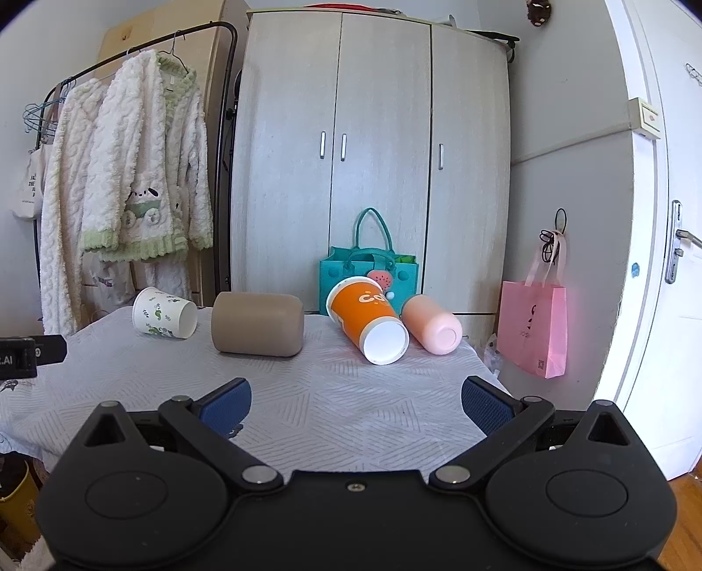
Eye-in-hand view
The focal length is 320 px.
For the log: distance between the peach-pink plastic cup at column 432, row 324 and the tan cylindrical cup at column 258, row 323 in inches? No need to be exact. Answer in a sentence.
That's roughly 9 in.
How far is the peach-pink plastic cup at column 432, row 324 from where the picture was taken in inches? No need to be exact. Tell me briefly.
Depth: 16 in.
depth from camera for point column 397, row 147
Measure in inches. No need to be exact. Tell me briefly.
Roughly 42 in from the viewpoint.
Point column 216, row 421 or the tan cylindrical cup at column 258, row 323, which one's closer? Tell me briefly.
Point column 216, row 421, I think.
